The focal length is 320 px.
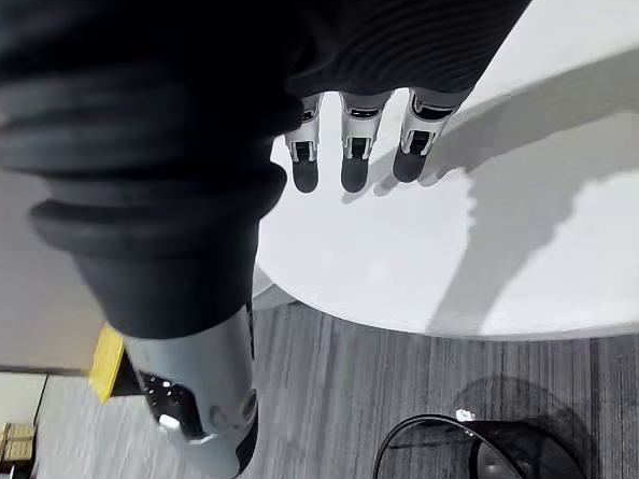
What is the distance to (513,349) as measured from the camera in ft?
2.016

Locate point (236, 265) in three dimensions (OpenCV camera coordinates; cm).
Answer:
(-1.4, 0.4, 5.4)

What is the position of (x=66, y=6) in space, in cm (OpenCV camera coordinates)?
(-2.6, -2.4, 3.3)

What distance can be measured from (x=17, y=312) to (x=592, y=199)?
5.870 ft

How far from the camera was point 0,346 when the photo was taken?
1230 mm

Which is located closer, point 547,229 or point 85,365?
point 547,229

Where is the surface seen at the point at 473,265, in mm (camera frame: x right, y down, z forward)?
(59, 10, 125)

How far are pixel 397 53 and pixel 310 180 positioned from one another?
0.095 metres

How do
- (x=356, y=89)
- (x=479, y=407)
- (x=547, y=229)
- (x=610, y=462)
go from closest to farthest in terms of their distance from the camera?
(x=356, y=89) → (x=547, y=229) → (x=610, y=462) → (x=479, y=407)

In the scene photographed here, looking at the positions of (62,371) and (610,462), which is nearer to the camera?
(610,462)

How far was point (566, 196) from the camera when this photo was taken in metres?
0.109

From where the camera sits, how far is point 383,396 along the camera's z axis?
78.0cm

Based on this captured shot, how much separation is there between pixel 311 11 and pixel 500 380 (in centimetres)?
72.9

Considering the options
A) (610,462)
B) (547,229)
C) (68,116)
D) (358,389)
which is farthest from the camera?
(358,389)

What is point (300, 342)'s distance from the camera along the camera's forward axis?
1045 mm

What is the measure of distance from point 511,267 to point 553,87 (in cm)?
7.2

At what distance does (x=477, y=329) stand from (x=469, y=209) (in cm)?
4.8

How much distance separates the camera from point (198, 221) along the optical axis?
47mm

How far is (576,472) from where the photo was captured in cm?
48.4

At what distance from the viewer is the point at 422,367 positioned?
0.731 meters

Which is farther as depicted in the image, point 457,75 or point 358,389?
point 358,389

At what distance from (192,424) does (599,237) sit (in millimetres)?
120

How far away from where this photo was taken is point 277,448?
99.8 centimetres
